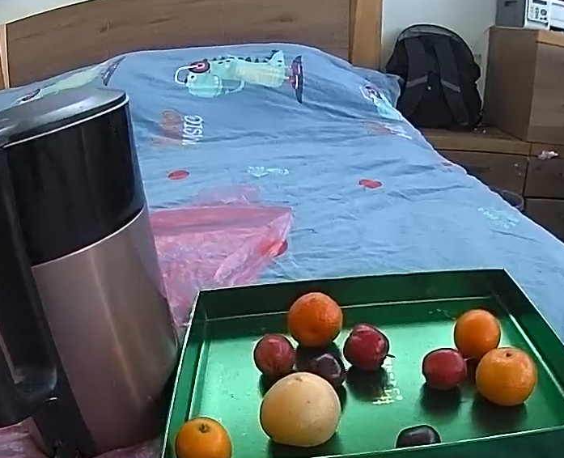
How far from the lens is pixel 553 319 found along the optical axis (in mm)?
407

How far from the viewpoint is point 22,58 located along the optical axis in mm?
1710

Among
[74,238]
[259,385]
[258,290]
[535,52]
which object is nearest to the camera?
[74,238]

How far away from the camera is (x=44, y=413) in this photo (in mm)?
289

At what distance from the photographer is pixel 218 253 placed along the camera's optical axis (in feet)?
1.874

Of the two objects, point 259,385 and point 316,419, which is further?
point 259,385

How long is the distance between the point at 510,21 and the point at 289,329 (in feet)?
5.751

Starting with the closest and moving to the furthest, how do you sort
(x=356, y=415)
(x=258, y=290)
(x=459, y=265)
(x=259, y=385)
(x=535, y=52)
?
(x=356, y=415), (x=259, y=385), (x=258, y=290), (x=459, y=265), (x=535, y=52)

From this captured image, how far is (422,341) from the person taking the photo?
1.318ft

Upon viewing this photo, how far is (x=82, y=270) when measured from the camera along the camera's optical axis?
0.902 ft

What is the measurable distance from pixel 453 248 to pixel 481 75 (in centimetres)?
157.9

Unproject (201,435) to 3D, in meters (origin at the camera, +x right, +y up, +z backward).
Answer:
(-0.051, -0.121, -0.279)

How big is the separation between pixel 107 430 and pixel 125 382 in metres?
0.037

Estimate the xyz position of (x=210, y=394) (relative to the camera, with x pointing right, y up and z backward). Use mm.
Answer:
(-56, -123, -363)

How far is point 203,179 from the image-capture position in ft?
2.950

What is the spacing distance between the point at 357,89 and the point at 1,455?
4.443 ft

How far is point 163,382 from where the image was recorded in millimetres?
338

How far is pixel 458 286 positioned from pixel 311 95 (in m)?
1.039

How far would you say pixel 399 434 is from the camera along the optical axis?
285mm

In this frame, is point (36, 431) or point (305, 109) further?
point (305, 109)

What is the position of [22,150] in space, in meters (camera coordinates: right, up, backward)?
(-0.135, 0.048, -0.235)

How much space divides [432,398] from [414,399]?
0.013 metres
